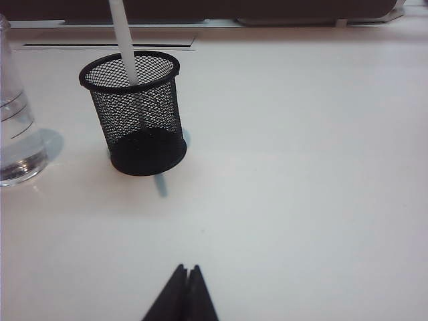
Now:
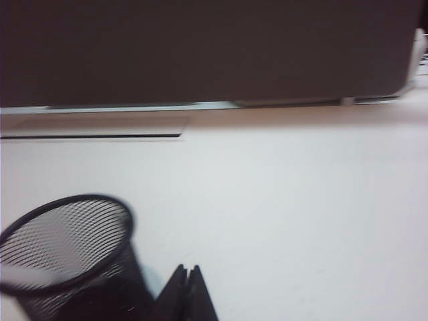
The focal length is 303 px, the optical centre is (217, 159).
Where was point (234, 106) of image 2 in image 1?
[238, 25]
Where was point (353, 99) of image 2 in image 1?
[346, 21]
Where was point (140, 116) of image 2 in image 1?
[150, 31]
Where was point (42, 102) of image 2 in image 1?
[58, 16]
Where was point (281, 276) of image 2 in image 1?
[273, 128]
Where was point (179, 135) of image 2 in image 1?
[189, 45]
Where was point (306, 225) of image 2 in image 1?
[295, 103]
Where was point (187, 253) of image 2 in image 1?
[203, 117]
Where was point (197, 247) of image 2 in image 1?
[210, 114]
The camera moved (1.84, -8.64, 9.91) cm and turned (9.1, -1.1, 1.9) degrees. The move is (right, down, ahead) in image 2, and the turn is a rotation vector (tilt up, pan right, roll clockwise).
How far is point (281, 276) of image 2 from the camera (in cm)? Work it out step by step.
Match in image 1: (273, 128)
Lens distortion: small
Corrected for the turn = (273, 128) rotated by (-9.1, 1.1, -1.9) degrees = (279, 174)
Shift in y = 174 - 276 = -102 px
Pixels from centre = 174 - 159 = 15 px
Depth = (focal length · move down - pixels from centre · move ahead) / shift = (303 · (-8.64) - 15 · 9.91) / (-102) = (-2617.92 - 148.65) / (-102) = -2766.57 / (-102) = 27.1 cm
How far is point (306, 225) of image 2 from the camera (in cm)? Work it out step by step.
Match in image 1: (295, 103)
Lens distortion: small
Corrected for the turn = (295, 103) rotated by (-9.1, 1.1, -1.9) degrees = (299, 149)
Shift in y = 149 - 225 = -76 px
Pixels from centre = 149 - 159 = -10 px
Depth = (focal length · move down - pixels from centre · move ahead) / shift = (303 · (-8.64) - (-10) · 9.91) / (-76) = (-2617.92 - (-99.1)) / (-76) = -2518.82 / (-76) = 33.1 cm
